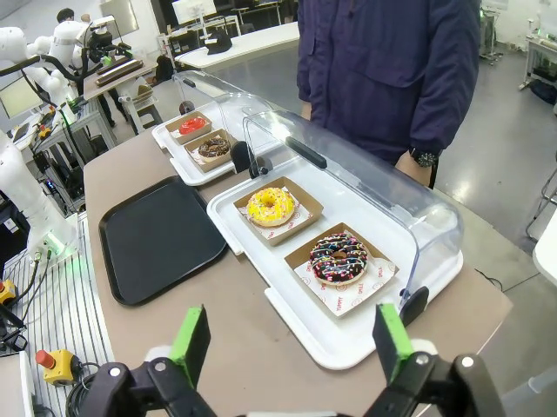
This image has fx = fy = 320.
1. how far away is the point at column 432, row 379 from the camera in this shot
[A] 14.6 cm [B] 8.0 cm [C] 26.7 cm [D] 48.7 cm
B
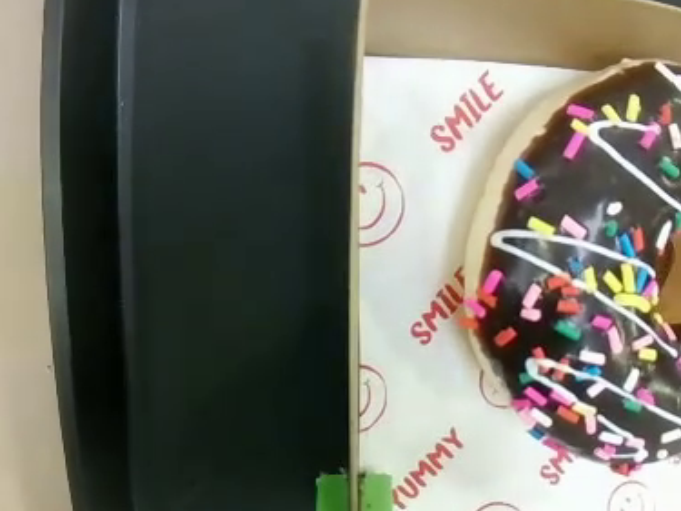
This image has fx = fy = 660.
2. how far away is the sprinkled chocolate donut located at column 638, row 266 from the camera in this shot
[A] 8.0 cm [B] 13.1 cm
B
